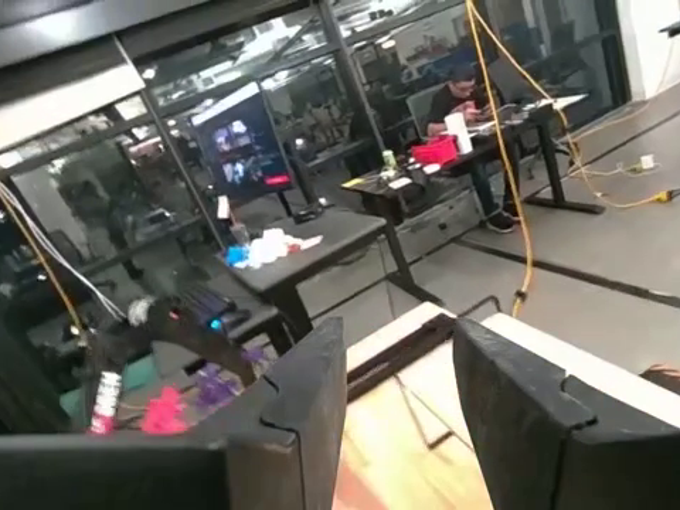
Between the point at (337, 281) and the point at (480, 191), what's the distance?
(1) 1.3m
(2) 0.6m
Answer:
1
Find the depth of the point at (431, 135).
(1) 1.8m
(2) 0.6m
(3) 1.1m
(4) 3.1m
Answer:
4
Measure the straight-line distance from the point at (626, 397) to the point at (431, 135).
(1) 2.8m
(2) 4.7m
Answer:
1
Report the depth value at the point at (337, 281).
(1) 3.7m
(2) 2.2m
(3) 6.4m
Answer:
1
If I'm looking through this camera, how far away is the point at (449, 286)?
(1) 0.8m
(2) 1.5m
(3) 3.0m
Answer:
3
